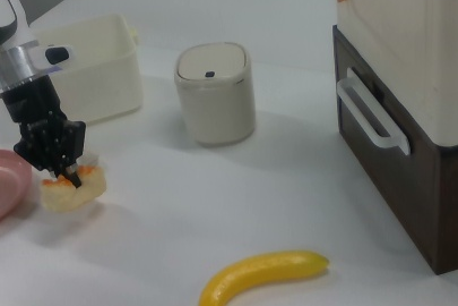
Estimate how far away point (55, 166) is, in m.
1.05
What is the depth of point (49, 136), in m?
1.02
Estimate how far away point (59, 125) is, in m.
1.02
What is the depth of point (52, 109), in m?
1.02
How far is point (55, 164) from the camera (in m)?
1.05
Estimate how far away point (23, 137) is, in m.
1.06
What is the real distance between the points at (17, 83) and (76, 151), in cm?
13.4
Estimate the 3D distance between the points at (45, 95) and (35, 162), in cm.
11.6
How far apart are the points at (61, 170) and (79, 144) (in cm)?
5.7
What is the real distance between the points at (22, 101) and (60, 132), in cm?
7.2
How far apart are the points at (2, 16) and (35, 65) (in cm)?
9.4
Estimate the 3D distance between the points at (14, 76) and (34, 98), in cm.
4.2
